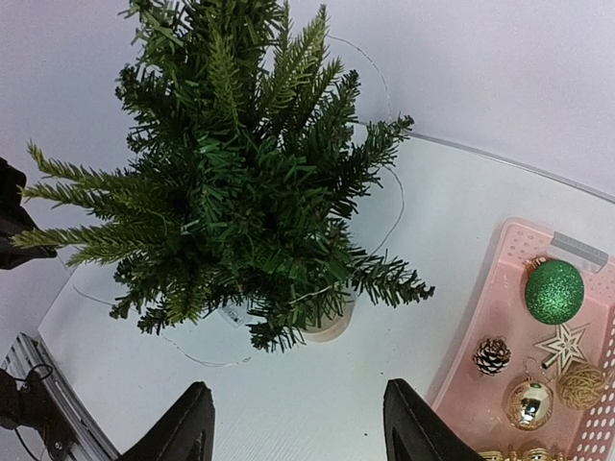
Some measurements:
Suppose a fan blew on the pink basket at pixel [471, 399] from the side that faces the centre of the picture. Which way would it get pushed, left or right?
right

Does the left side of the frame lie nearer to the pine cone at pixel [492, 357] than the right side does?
no

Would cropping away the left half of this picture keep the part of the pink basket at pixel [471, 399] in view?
yes

